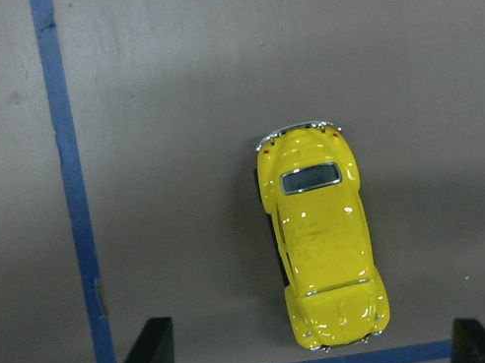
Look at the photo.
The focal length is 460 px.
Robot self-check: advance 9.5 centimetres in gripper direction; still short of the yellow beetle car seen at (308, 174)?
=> nope
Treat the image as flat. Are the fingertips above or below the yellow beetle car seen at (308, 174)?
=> below
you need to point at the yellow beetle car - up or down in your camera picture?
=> up
